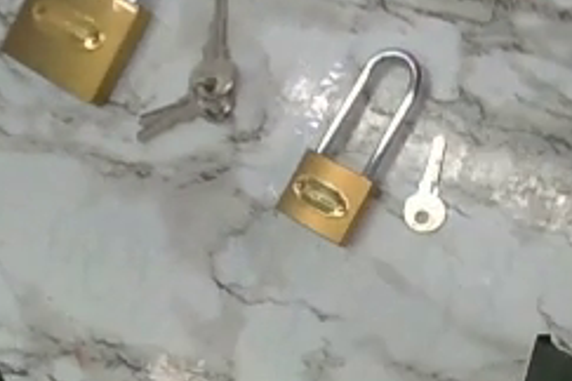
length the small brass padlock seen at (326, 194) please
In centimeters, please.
7.6 cm
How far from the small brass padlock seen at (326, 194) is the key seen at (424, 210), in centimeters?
3.6 cm
